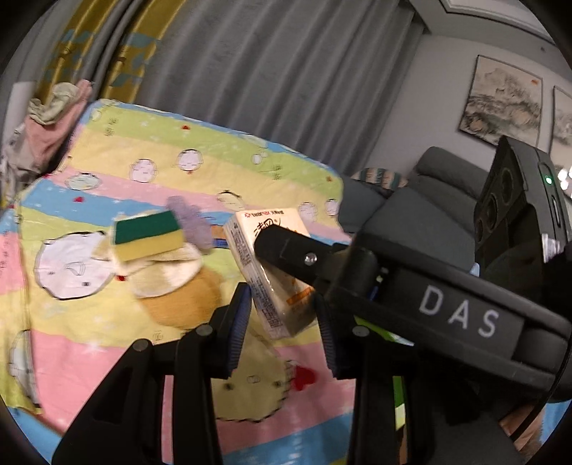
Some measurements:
tan plush position in the image: 178,286
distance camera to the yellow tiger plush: Not visible
green-and-yellow sponge pixel: 148,235
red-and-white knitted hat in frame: No
the grey sofa range from camera: 93.2 centimetres
